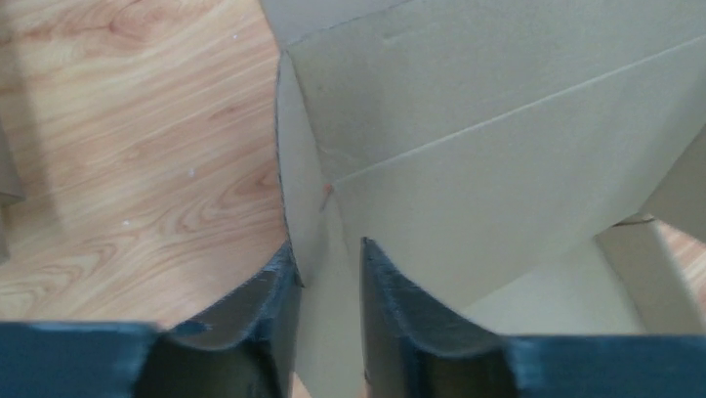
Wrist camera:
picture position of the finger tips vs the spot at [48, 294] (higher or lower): Higher
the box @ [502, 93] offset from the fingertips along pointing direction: 6cm
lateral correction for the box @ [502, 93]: Right
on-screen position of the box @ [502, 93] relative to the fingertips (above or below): Above
